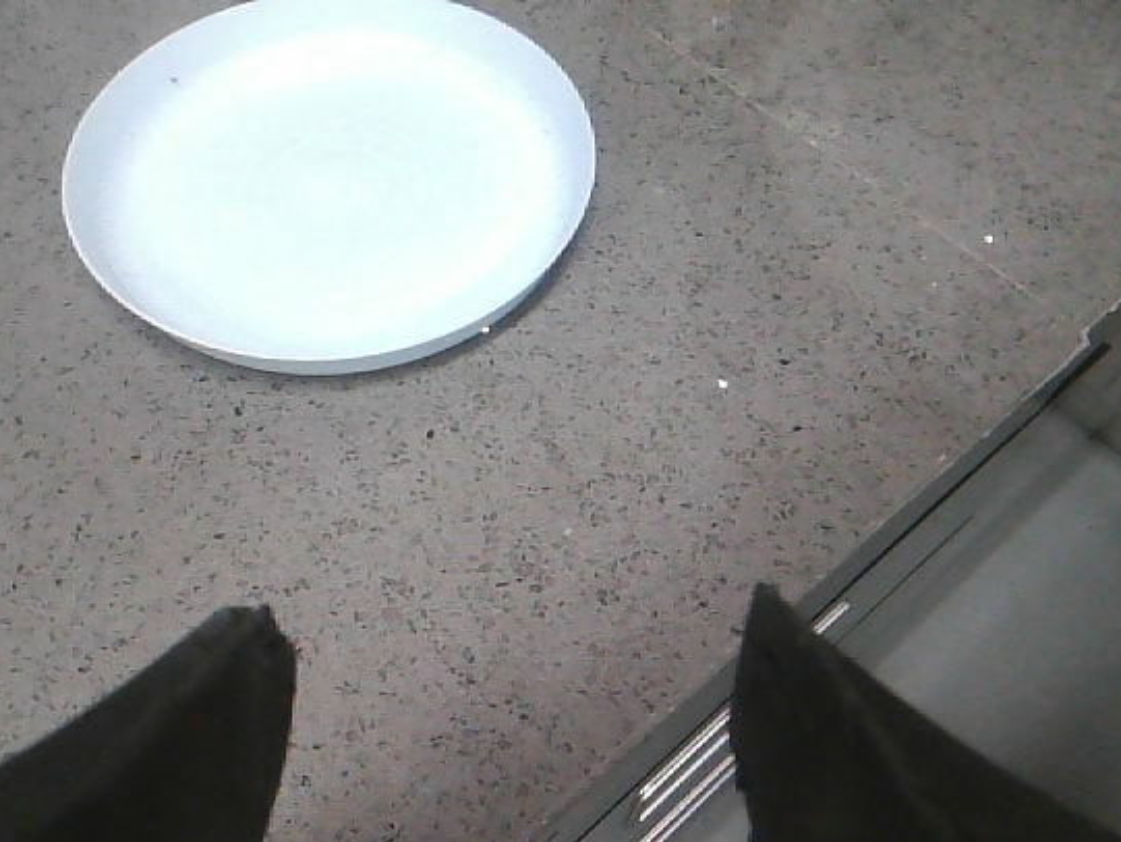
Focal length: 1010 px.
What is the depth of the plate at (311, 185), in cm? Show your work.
Actual size ~ 18.3 cm
Edge pixels: (63, 186), (591, 186)
Size in pixels = 591 - 63 = 528 px
Distance from the camera = focal length * actual size / size in pixels = 1010 * 18.3 / 528 = 35.0 cm
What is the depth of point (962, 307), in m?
0.349
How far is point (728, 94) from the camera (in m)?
0.408
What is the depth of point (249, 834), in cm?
10.9
